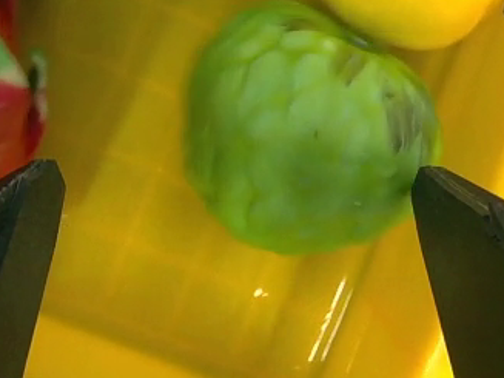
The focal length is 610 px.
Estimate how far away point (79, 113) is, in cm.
20.9
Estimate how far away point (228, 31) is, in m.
0.166
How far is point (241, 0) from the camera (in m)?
0.211
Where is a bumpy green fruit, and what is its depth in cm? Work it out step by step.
Position in the image: (313, 133)
Opposite edges: (191, 81), (409, 190)
Size in the image = sqrt((409 - 191)^2 + (190 - 81)^2) = 244 px
True size ≈ 6.4 cm
Depth = focal length * true size / size in the image = 610 * 6.4 / 244 = 16.0 cm
